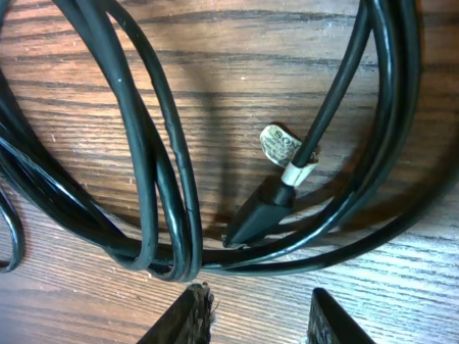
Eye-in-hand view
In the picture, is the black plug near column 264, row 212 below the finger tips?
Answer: No.
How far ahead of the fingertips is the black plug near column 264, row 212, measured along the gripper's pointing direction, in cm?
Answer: Around 1.2 centimetres to go.
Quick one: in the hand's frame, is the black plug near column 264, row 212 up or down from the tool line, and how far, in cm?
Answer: It's 2.3 centimetres up.
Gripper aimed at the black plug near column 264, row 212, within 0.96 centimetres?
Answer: no
